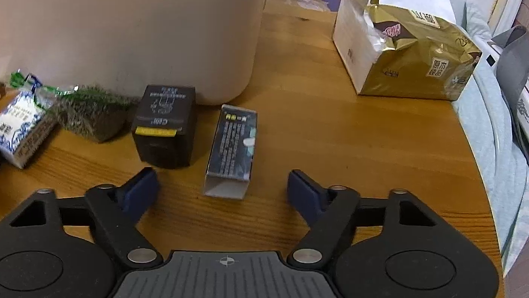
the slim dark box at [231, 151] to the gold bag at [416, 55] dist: 17.1cm
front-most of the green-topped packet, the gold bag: The green-topped packet
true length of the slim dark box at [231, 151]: 5.6cm
